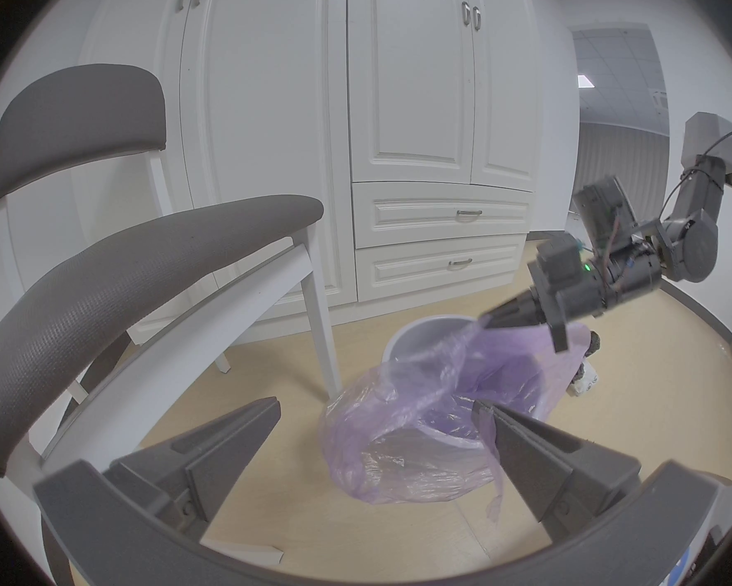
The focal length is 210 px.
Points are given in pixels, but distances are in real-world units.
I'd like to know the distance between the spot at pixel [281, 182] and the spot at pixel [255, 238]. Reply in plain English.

The segment joining the spot at pixel [281, 182] and the spot at pixel [255, 238] has a length of 408 millimeters.

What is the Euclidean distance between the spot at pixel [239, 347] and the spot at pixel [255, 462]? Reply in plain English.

From the spot at pixel [239, 347] to the spot at pixel [255, 462] it is 396 millimeters.

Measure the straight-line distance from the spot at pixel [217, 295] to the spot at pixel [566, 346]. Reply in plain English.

The vector from the spot at pixel [217, 295] to the spot at pixel [566, 346] has a length of 310 millimeters.

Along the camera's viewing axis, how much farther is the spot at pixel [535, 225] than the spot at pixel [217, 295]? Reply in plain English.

The front-to-back separation from the spot at pixel [217, 295] back to the spot at pixel [535, 225] is 1430 millimeters.

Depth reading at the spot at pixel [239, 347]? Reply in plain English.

The distance from the camera to the spot at pixel [239, 347] is 640 millimeters.

